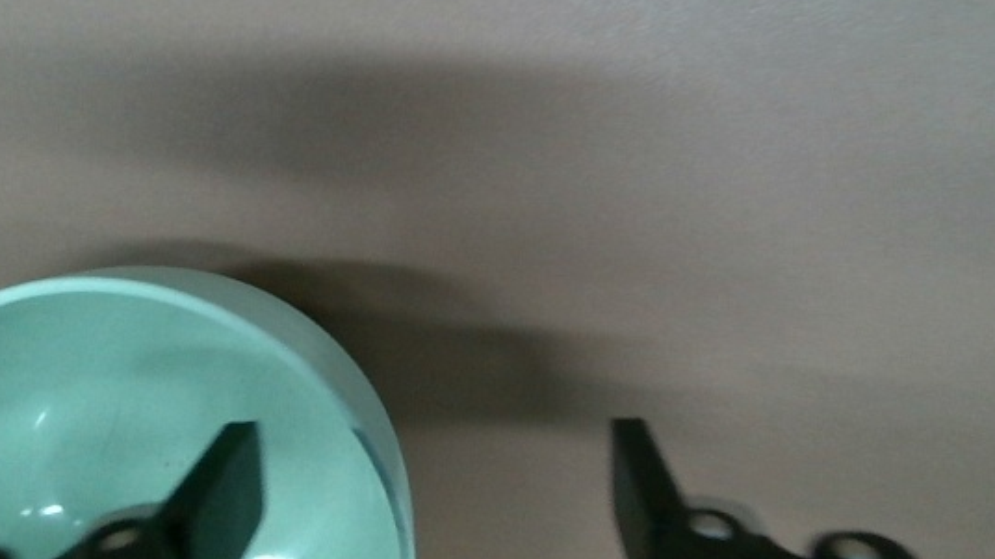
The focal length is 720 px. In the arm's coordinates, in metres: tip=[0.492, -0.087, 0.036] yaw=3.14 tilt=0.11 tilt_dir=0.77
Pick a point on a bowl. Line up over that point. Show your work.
Bowl: pixel (75, 420)
Where the gripper would land: (457, 360)
Offset right in the image ≈ -0.112 m
Offset up in the image ≈ -0.017 m
Image right, in the arm's axes = (cos(yaw), sin(yaw)) = (cos(3.14), sin(3.14)) = (-1.000, 0.002)
Image up, in the arm's axes = (-sin(yaw), cos(yaw)) = (-0.002, -1.000)
Move = offset right × image right + offset up × image up = -0.112 × (-1.000, 0.002) + (-0.017) × (-0.002, -1.000) = (0.112, 0.017) m
Target = tip + move = (0.492, -0.087) + (0.112, 0.017) = (0.604, -0.070) m
Distance to move = √(0.112² + 0.017²) = 0.113 m
Lined up before moving (within 0.02 m)? 0.113 ≥ 0.02, so no
